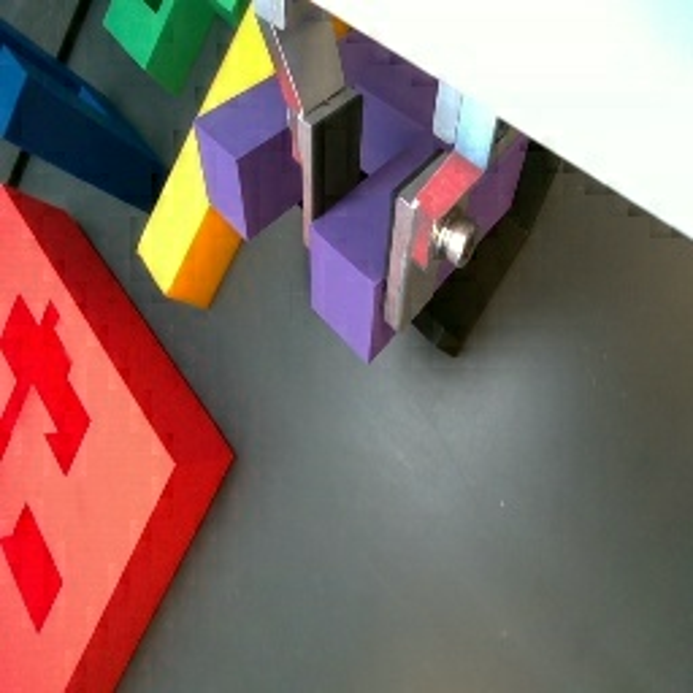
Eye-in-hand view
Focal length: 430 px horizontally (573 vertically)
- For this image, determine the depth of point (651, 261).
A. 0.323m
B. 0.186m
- B
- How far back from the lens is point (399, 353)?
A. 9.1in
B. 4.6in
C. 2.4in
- A
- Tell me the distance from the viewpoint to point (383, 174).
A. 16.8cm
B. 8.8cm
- A
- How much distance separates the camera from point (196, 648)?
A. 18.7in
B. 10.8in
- B
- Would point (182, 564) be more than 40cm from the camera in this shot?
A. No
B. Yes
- A
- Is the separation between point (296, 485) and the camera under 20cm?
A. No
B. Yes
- A
